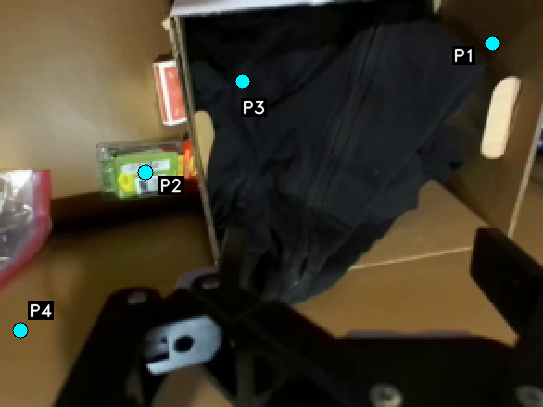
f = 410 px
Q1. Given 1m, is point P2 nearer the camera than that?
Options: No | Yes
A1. Yes

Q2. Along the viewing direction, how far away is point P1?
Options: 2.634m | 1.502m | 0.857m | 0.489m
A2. 0.489m

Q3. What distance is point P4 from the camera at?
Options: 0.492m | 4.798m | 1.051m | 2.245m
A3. 0.492m

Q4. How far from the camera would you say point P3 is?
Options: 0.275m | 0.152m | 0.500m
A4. 0.500m

